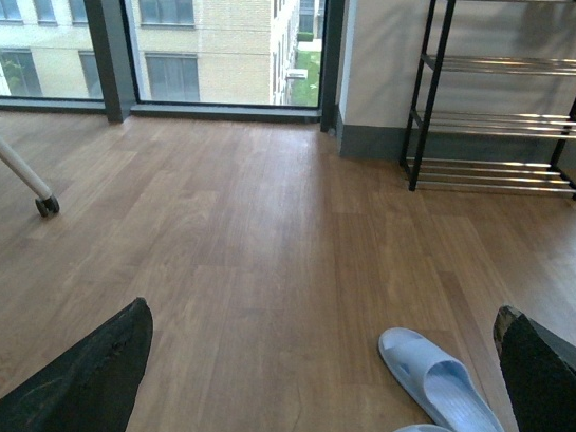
Input: How far into the scene is pixel (174,212), counting from the camera (cm)? Tell me briefly.
Output: Estimated at 108.2 centimetres.
Input: Between pixel (67,138) and pixel (268,92), which is further from where the shot was taken? Tell me briefly.
Output: Pixel (268,92) is the farther one.
Input: Pick the farther one: pixel (526,345) or pixel (414,198). Tell me briefly.
Output: It would be pixel (414,198).
